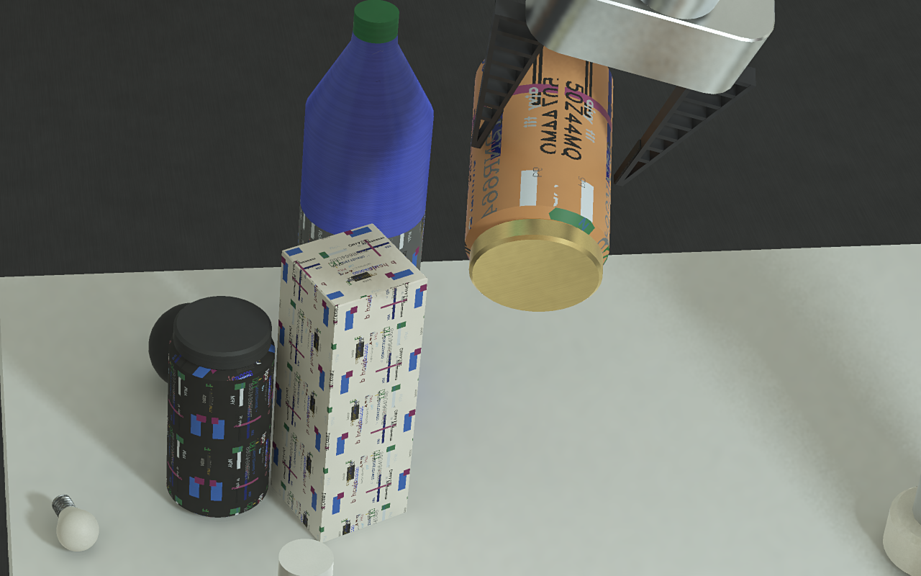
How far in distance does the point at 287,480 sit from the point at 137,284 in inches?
10.71

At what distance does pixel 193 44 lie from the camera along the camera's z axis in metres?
3.653

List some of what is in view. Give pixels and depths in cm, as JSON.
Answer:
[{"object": "jar", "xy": [543, 188], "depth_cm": 146.8}, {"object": "bulb", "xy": [74, 525], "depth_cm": 171.0}]

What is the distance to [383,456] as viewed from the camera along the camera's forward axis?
1.738 metres

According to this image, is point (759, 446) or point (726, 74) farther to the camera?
point (759, 446)

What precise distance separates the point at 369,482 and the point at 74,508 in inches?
7.81

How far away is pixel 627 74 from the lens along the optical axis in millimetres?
3683

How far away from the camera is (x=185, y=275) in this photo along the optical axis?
6.505 feet

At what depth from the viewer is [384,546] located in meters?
1.756

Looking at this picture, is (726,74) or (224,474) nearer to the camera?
(726,74)

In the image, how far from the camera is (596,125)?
59.51 inches

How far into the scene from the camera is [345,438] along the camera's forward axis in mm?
1706

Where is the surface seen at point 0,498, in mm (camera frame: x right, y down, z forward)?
(-510, 233, 2859)

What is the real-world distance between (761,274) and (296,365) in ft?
1.608

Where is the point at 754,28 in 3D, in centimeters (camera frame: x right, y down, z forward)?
(15.7, -13.9, 138.0)

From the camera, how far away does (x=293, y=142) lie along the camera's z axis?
347.3cm

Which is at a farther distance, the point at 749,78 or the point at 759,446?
the point at 759,446

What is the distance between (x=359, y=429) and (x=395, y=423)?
2.9 cm
